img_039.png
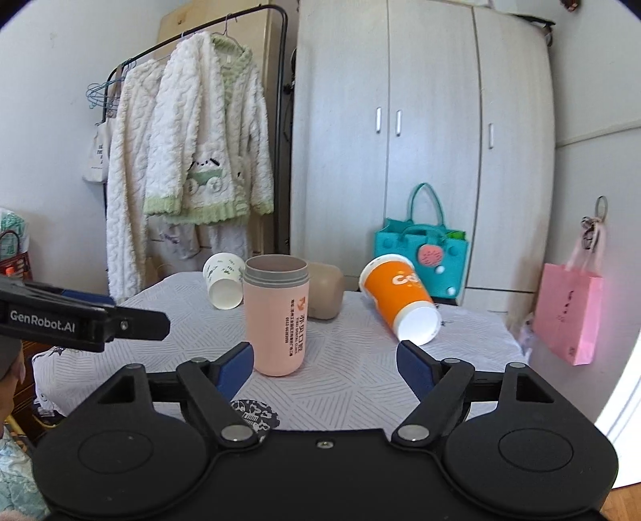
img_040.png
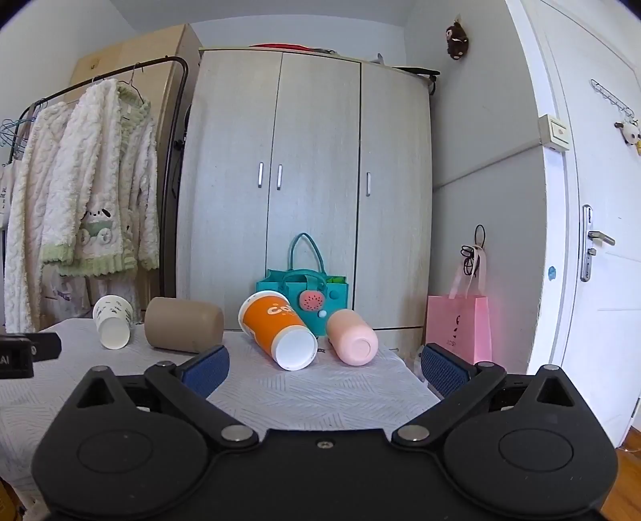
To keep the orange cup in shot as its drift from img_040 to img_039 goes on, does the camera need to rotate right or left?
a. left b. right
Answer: b. right
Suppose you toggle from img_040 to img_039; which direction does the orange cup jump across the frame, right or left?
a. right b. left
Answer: a. right
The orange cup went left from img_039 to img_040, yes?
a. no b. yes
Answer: b. yes
